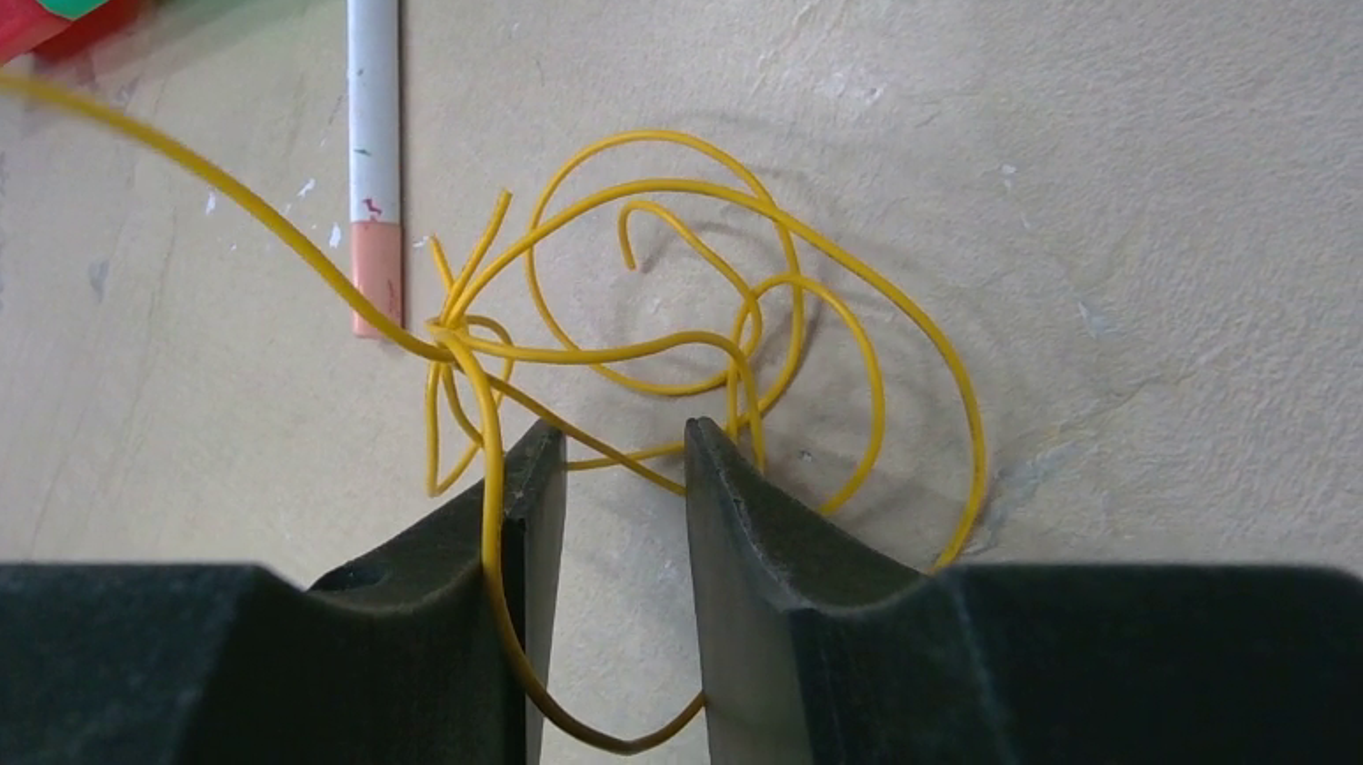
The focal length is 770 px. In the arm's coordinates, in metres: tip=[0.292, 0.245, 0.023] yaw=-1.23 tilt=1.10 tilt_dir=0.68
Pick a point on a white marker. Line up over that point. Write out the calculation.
White marker: pixel (376, 237)
Spot straight below the gripper: (662, 432)
Offset right in the image ≈ -0.081 m
Offset up in the image ≈ 0.052 m
Image right, in the arm's axes = (cos(yaw), sin(yaw)) = (cos(-1.23), sin(-1.23)) = (0.334, -0.942)
Image up, in the arm's axes = (-sin(yaw), cos(yaw)) = (0.942, 0.334)
Move = offset right × image right + offset up × image up = -0.081 × (0.334, -0.942) + 0.052 × (0.942, 0.334) = (0.022, 0.094) m
Goal = tip + move = (0.292, 0.245) + (0.022, 0.094) = (0.314, 0.339) m
Distance to move = √(0.022² + 0.094²) = 0.097 m
Lined up already (within 0.02 m)? 0.097 ≥ 0.02, so no
